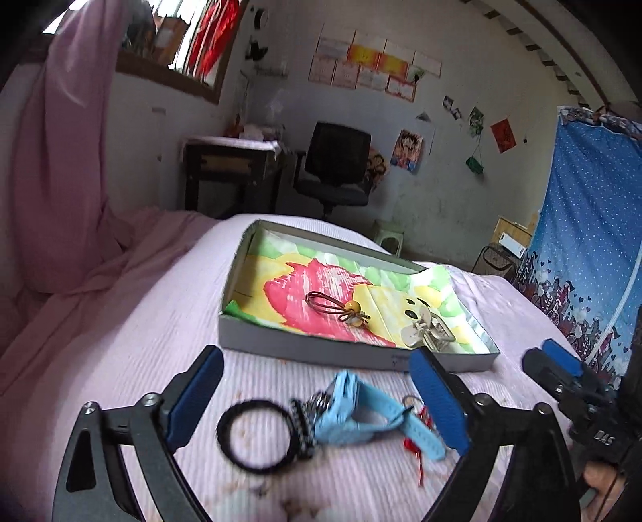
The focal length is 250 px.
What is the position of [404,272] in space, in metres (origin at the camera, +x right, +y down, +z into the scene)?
(0.169, -0.016, 0.459)

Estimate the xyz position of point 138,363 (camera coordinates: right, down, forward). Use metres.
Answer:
(-0.147, 0.068, 0.156)

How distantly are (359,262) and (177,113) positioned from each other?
0.929 meters

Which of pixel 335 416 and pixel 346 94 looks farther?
pixel 346 94

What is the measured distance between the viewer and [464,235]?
229.0 centimetres

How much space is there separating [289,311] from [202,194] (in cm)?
111.3

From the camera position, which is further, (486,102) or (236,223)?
(486,102)

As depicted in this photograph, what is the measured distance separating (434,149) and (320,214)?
1252mm

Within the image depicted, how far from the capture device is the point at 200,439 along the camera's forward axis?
0.391 ft

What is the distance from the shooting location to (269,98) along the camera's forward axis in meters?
1.615

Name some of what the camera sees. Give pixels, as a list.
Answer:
- pink bed (120, 321)

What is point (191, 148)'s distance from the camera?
0.832 meters

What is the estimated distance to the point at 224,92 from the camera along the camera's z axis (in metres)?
1.040

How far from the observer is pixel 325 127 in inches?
64.28

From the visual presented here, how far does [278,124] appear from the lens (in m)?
1.735

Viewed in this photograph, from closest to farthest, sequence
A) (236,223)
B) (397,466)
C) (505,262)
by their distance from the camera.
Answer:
(397,466)
(236,223)
(505,262)

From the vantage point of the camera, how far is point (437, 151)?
1880mm

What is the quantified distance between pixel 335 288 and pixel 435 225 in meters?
2.311
